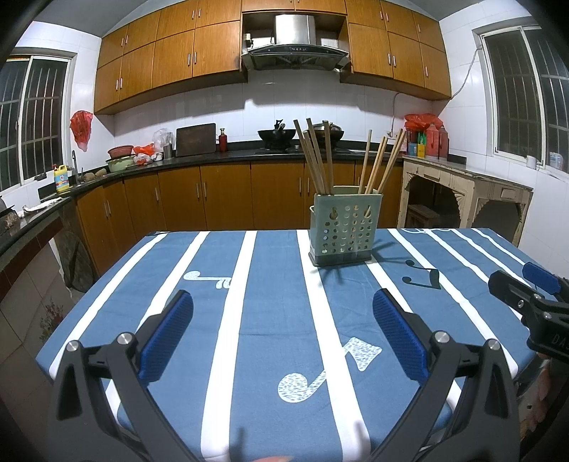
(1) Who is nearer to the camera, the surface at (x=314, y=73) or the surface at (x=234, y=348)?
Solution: the surface at (x=234, y=348)
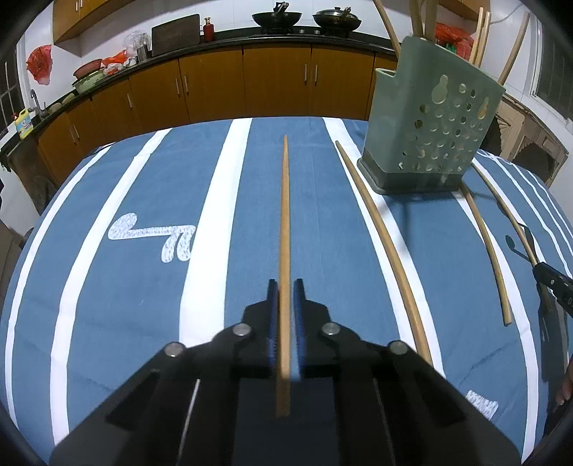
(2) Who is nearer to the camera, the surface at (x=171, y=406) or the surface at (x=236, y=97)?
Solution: the surface at (x=171, y=406)
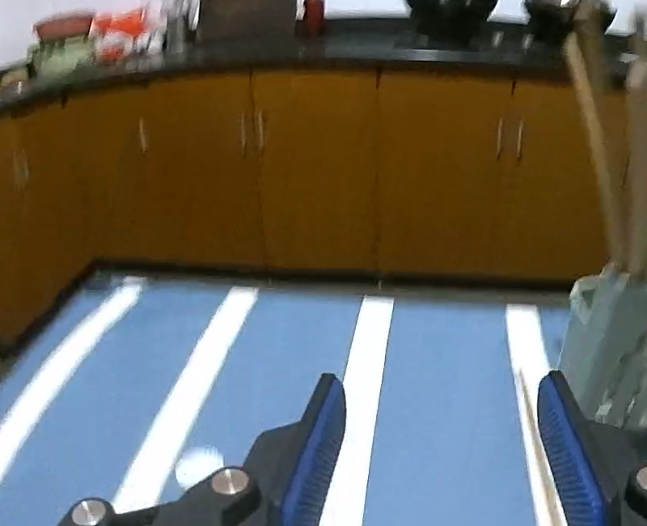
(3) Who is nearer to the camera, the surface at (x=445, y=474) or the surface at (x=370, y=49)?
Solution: the surface at (x=445, y=474)
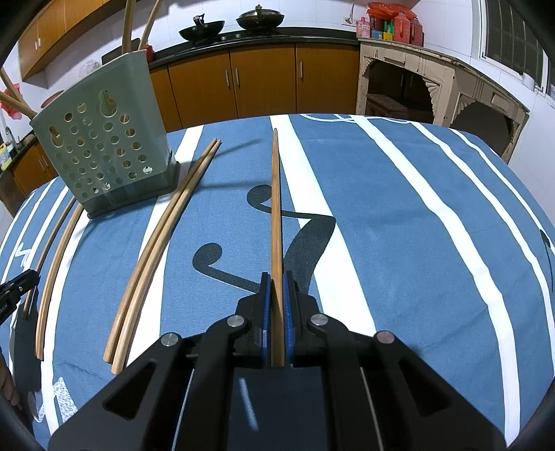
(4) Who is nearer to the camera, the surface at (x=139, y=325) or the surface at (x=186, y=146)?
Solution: the surface at (x=139, y=325)
